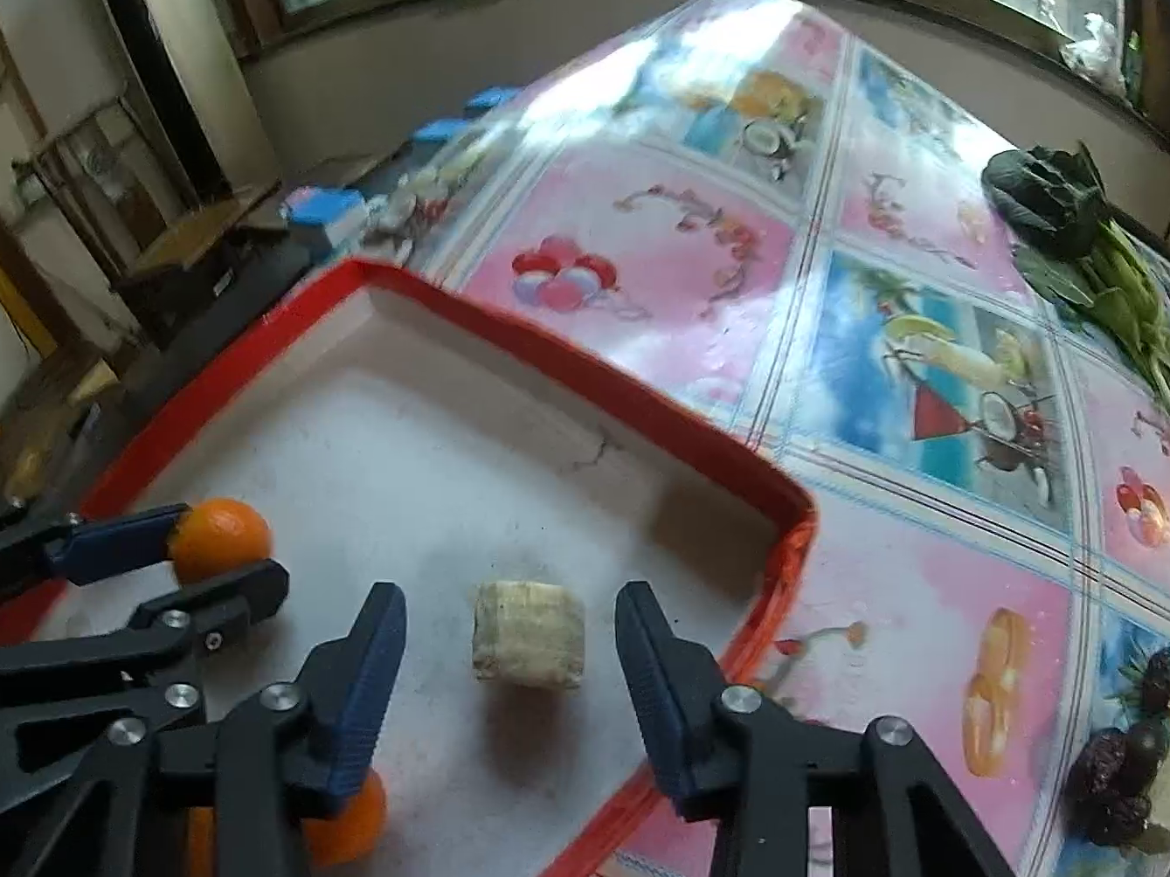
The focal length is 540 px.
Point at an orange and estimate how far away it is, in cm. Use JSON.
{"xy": [222, 537], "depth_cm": 14.0}
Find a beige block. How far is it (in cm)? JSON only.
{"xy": [529, 634], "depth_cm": 11.7}
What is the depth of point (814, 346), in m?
0.19
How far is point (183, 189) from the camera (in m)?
1.31
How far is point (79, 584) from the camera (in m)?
0.12
